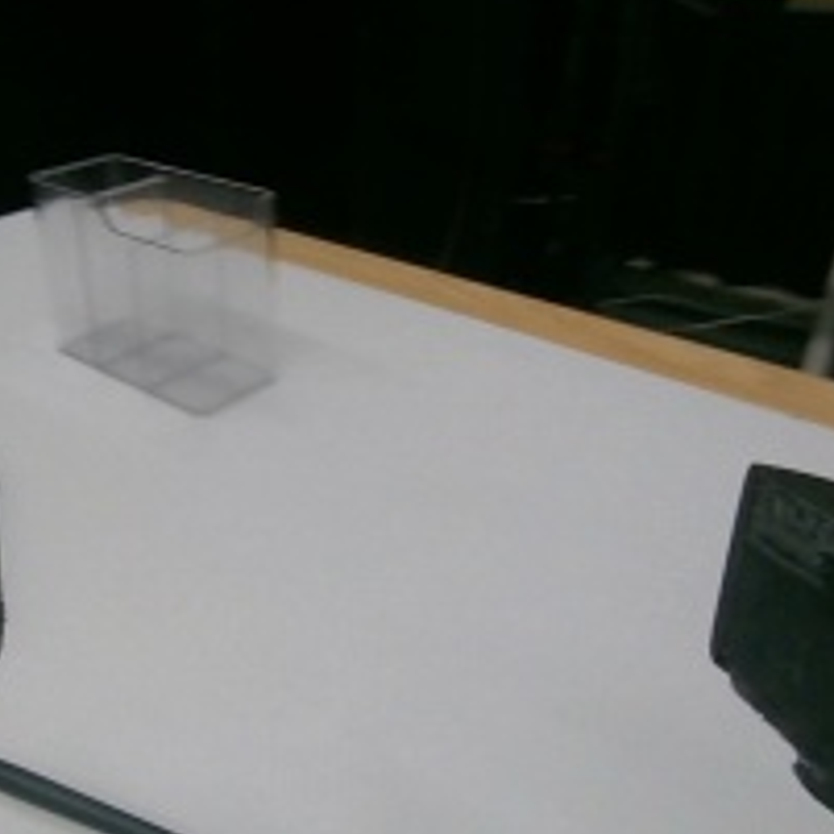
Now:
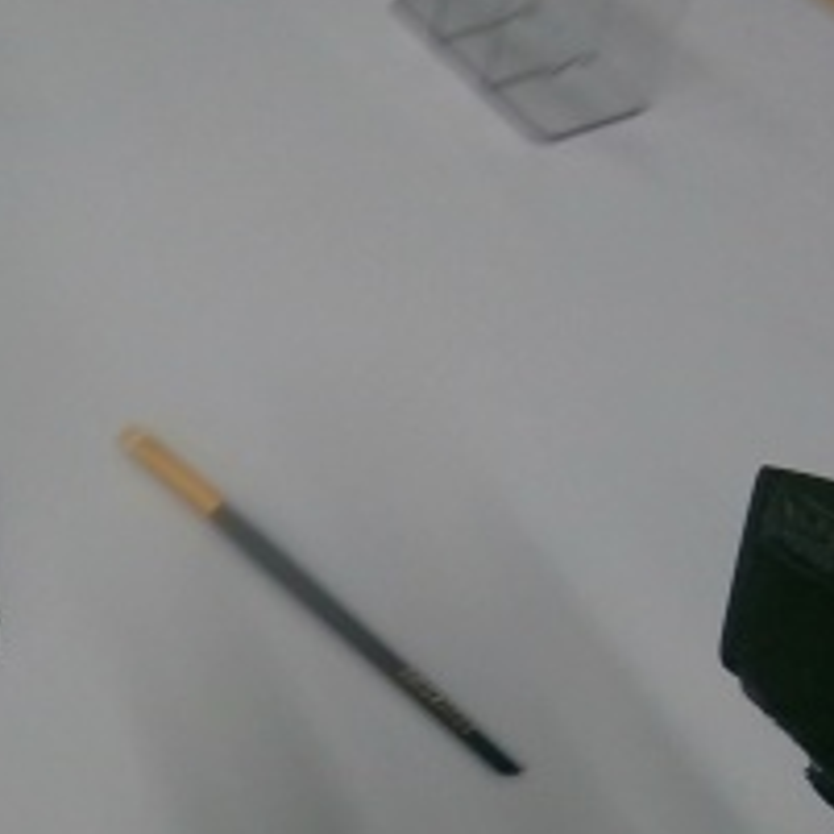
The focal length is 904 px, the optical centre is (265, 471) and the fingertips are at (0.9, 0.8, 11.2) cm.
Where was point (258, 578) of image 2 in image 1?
[18, 808]
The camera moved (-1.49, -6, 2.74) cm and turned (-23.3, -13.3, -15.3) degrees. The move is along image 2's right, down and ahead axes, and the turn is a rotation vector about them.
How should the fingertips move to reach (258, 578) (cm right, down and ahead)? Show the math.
Same point in image 1: (18, 808)
Lens distortion: small
Corrected for the turn = (18, 808) rotated by (23.3, 13.3, 15.3) degrees = (215, 381)
Shift in y = 381 - 578 = -197 px
Pixels from centre = 381 - 471 = -90 px
Depth = (focal length × move down - pixels from centre × move ahead) / shift = (904 × (-6) - (-90) × 2.74) / (-197) = (-5424 - (-246.6)) / (-197) = -5177.4 / (-197) = 26.3 cm
Right of the camera = (x - centre x) × depth / focal length = (258 - 265) × 26.3 / 904 = -0.2 cm
Down from the camera = (y - centre y) × depth / focal length = (578 - 471) × 26.3 / 904 = 3.1 cm
From the fingertips = (right, down, depth) - fingertips = (-0.2, 3.1, 26.3) - (0.9, 0.8, 11.2) = (-1.1, 2.3, 15.1) cm
Between the fingers? no
